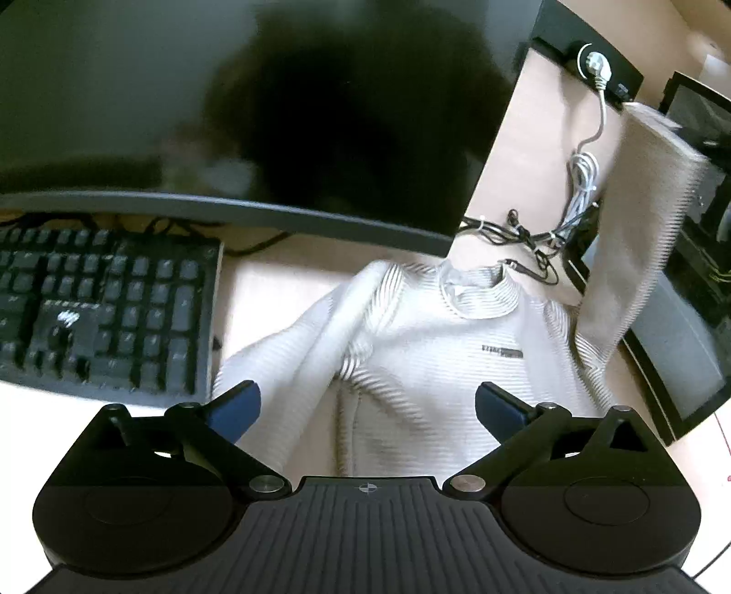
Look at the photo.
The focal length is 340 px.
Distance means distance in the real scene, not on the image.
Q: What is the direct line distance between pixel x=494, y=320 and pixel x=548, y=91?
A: 346 millimetres
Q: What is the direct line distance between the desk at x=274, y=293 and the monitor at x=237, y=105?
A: 172 millimetres
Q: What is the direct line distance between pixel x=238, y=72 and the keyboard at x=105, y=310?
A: 173 millimetres
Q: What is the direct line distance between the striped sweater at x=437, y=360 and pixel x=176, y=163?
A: 248 millimetres
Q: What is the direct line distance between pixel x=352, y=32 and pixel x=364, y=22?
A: 9 millimetres
